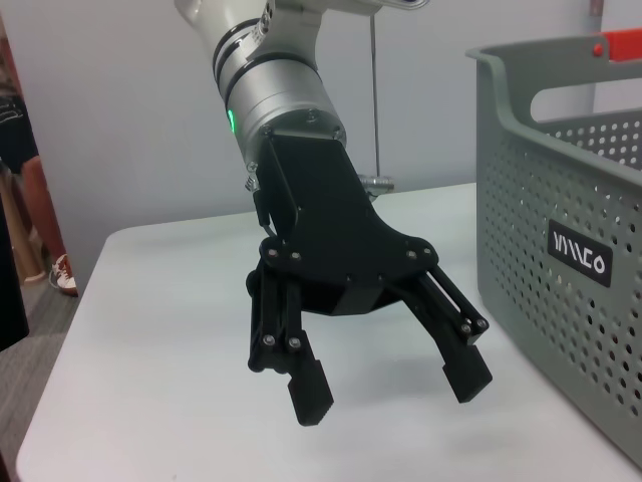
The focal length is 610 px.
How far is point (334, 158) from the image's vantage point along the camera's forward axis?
331mm

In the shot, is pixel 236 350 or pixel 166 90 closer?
pixel 236 350

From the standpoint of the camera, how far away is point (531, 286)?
394 millimetres

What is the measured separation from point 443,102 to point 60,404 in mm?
549

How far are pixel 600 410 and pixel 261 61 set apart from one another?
10.94 inches

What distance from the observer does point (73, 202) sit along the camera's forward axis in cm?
75.2

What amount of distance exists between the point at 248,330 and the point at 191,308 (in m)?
0.069

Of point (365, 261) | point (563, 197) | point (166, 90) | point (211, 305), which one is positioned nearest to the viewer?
point (365, 261)

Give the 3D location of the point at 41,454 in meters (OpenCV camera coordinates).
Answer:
(-0.173, 0.127, 0.373)

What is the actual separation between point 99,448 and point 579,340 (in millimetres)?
290

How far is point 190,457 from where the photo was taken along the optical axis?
0.360 metres

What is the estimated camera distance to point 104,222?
30.05 inches

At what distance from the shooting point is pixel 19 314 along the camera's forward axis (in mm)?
730

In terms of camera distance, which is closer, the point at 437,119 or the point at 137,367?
the point at 137,367

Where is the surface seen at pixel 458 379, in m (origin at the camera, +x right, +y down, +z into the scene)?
(0.062, 0.063, 0.287)

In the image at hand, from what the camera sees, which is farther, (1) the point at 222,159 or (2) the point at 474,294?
(1) the point at 222,159

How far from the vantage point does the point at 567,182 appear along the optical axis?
328mm

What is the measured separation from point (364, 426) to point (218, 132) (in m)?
0.463

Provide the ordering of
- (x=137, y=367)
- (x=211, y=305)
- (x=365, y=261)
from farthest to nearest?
(x=211, y=305) → (x=137, y=367) → (x=365, y=261)

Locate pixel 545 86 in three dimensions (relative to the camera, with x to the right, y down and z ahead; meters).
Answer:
(0.168, -0.122, 0.472)

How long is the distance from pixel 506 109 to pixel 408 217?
293mm

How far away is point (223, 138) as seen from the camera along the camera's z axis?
73.7 centimetres

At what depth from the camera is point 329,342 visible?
459mm
